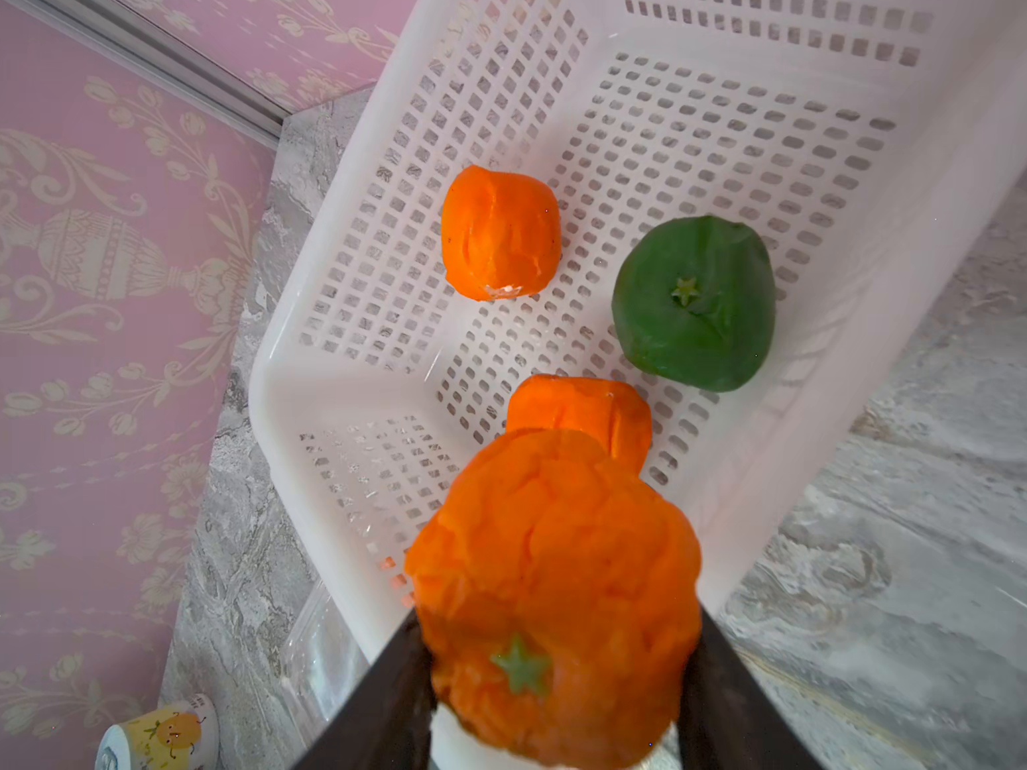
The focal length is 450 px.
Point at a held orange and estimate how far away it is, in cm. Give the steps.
Location: (554, 546)
Opposite edges: (435, 515), (680, 691)
Apparent span = sqrt((680 - 435)^2 + (691 - 515)^2) = 302 px
Actual span ≈ 5.2 cm
Depth = focal length * actual span / apparent span = 450 * 5.2 / 302 = 7.7 cm
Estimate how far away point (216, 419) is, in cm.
55.7
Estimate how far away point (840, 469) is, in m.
0.203
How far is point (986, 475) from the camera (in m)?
0.178
